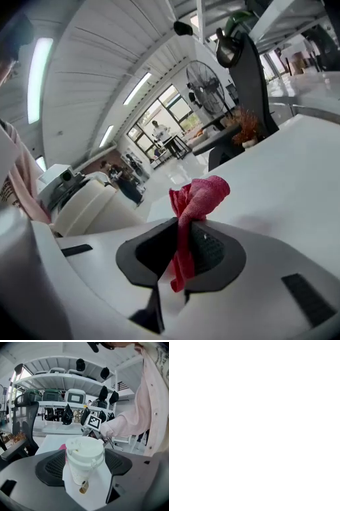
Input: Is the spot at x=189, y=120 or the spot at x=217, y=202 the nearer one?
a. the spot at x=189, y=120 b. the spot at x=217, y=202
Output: b.
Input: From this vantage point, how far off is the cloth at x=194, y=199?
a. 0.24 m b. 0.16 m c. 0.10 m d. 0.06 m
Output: c.
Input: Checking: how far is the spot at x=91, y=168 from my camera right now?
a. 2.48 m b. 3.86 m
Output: b.
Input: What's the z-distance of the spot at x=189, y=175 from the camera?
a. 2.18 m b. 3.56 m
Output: a.
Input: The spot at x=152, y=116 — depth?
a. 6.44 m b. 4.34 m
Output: b.
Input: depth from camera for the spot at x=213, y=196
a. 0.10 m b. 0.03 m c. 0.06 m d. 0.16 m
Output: a.
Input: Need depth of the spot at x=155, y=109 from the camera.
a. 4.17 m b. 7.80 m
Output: a.
